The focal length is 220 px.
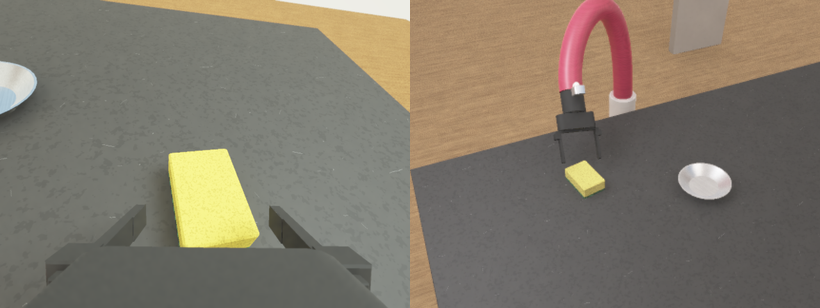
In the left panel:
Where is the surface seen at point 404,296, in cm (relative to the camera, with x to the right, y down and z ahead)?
(18.0, 12.8, 19.5)

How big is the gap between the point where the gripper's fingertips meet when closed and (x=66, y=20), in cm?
56.5

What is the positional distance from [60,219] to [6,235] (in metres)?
0.040

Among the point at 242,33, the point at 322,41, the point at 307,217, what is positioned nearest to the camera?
the point at 307,217

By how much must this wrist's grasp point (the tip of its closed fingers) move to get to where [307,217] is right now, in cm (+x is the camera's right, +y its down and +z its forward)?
(10.9, 2.2, 7.0)

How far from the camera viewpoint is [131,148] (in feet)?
0.875

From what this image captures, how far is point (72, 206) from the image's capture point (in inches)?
8.24

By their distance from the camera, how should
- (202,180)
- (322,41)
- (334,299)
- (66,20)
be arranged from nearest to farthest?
(334,299) → (202,180) → (66,20) → (322,41)

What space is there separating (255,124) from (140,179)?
0.619 feet

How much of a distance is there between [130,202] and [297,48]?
56.5 cm

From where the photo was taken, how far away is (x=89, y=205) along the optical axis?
0.697 feet

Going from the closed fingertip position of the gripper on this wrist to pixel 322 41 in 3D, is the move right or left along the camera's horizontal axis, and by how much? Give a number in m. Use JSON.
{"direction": "right", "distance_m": 0.336}

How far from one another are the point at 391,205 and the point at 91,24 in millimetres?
643

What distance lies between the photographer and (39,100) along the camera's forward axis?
0.988ft

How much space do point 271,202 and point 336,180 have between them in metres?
0.102

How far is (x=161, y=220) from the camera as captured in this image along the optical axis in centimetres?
21.1

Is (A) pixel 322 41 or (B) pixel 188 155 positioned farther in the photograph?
(A) pixel 322 41

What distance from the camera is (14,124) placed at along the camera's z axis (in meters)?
0.267

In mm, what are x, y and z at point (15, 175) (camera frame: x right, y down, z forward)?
(-194, 23, 222)

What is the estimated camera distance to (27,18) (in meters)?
0.469

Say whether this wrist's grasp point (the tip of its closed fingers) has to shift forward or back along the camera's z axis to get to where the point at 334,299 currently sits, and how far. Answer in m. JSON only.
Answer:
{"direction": "back", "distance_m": 0.113}

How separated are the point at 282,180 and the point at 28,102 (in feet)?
1.158

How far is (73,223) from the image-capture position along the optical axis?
0.654 ft

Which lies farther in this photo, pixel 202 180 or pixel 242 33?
pixel 242 33

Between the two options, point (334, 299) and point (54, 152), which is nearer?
point (334, 299)

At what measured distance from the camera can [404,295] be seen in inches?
7.70

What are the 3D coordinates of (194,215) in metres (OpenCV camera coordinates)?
(-0.008, 0.052, 0.183)
